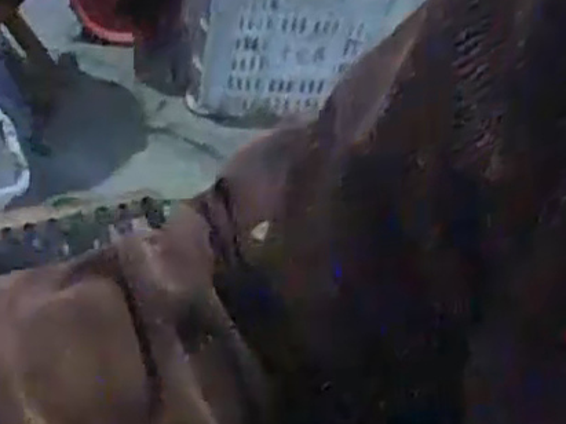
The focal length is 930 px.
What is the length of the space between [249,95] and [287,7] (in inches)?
6.44

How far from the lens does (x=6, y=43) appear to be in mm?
1478

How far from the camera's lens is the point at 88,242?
85.0 cm

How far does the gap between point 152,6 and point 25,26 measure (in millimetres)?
203

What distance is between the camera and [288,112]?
1579mm

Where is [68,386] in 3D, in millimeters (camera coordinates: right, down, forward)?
(-82, 67, 351)

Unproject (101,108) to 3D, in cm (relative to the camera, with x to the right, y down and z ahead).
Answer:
(-32.9, -19.1, 168.2)

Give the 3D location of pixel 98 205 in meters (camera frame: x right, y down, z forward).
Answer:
(-0.177, -0.006, 0.891)

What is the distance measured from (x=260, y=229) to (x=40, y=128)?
1.387m

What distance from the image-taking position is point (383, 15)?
59.45 inches

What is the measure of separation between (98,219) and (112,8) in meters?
0.665

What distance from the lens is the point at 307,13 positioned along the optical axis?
4.808 feet

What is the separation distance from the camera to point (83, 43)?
1.548 meters

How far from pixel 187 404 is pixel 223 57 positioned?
120.0cm

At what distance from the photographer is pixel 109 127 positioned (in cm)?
172.1

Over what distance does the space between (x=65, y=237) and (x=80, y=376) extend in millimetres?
511

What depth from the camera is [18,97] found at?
1.603 m

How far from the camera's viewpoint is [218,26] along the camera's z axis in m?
1.508
